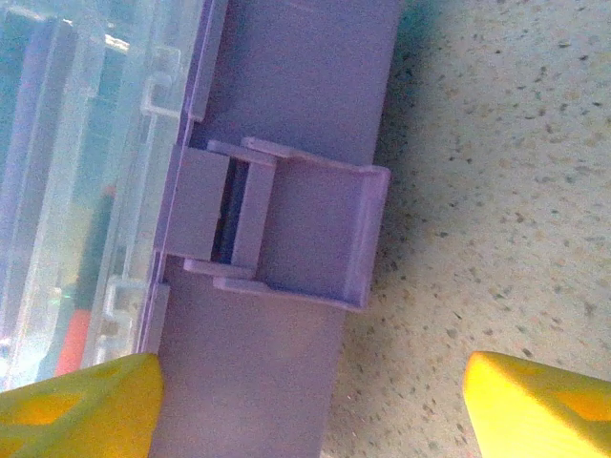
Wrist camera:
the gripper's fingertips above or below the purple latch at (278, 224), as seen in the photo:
below
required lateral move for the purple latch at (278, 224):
left
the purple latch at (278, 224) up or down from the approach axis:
up
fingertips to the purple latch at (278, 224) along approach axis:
41 millimetres
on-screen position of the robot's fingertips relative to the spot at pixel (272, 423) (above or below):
above
